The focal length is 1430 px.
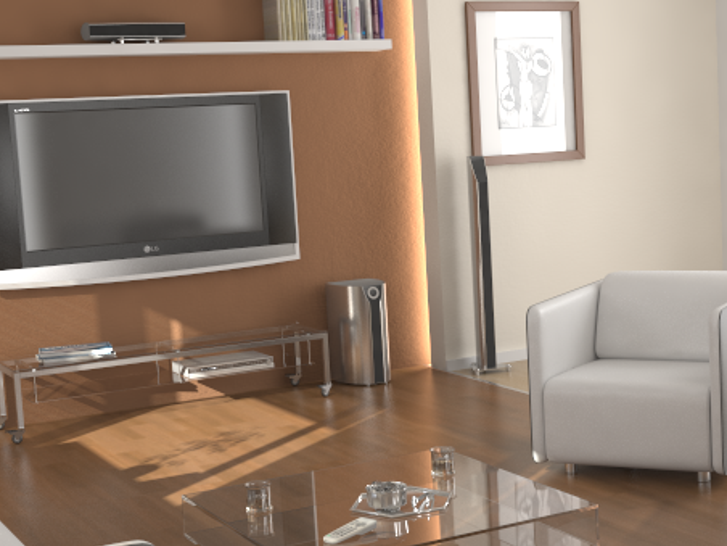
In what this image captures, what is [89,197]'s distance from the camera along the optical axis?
706 centimetres

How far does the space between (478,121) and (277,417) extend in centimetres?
204

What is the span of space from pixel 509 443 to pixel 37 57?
9.50 feet

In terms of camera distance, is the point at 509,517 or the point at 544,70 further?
the point at 544,70

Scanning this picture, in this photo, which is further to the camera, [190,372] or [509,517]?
[190,372]

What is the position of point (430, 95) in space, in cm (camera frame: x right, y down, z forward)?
(36, -95, 767)

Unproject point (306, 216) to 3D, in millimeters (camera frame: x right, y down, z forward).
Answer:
(-299, -299, 7660)

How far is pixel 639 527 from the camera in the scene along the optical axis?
15.4 feet

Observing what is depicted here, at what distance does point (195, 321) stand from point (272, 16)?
160 cm

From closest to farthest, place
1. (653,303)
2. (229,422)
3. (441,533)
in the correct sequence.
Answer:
(441,533) → (653,303) → (229,422)

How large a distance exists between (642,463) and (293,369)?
2862 millimetres

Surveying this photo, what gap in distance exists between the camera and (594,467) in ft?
18.1

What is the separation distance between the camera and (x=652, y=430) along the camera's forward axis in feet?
16.9

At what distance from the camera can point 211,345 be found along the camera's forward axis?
23.0ft

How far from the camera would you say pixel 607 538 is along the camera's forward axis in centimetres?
460

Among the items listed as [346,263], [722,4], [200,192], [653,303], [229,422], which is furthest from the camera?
[722,4]

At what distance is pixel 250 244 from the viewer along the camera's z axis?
24.4 feet

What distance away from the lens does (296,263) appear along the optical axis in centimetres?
766

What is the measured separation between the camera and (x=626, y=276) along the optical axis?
5.87 metres

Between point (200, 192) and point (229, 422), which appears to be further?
point (200, 192)

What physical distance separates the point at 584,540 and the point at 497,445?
6.58 ft

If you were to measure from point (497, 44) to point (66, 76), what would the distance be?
2.30 metres

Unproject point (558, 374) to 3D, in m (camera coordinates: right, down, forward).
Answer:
(0.76, 0.40, 5.52)
